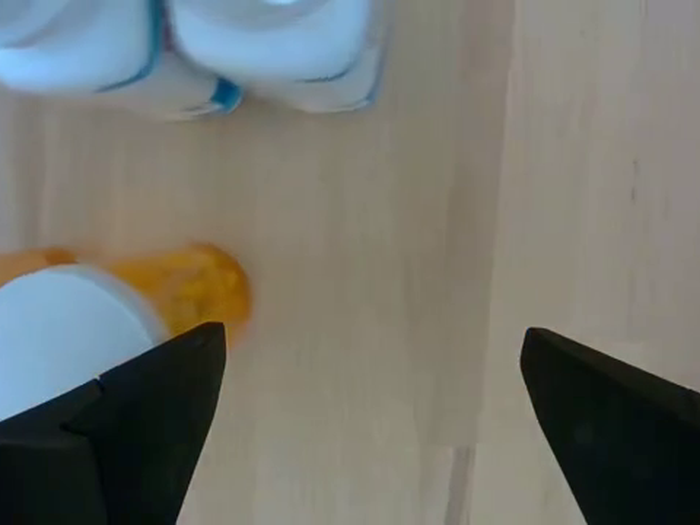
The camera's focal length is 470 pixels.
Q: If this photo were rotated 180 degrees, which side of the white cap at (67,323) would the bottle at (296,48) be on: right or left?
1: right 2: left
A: 2: left
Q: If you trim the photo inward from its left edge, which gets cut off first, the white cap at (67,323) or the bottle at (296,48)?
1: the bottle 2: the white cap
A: 2: the white cap
